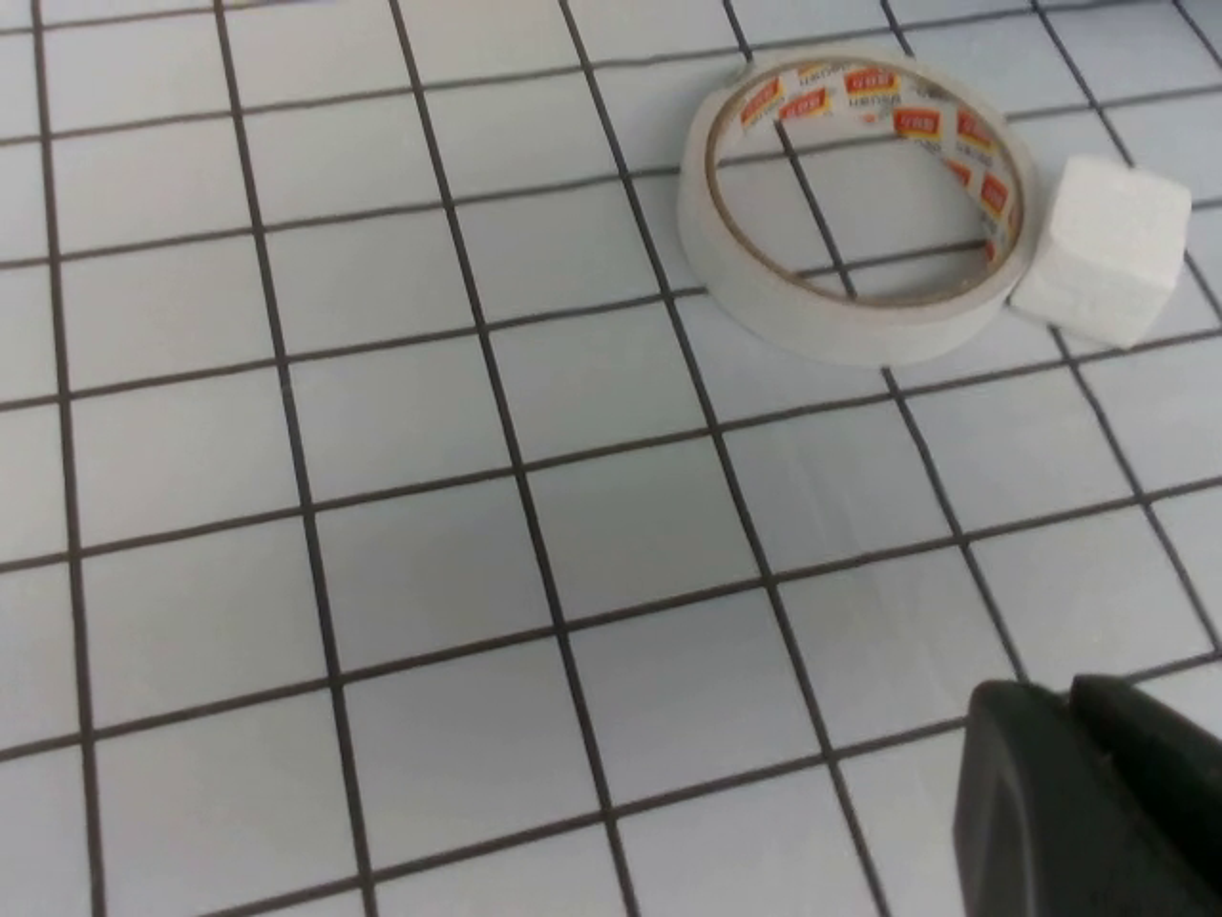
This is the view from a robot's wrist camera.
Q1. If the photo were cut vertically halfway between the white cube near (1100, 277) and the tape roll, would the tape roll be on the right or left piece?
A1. left

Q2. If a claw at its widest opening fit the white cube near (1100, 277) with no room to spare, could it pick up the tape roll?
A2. no

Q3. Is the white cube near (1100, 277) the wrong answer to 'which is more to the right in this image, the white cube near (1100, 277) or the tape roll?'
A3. no

